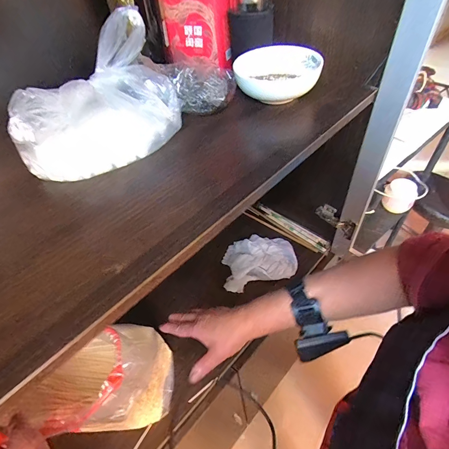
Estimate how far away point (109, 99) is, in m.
0.305
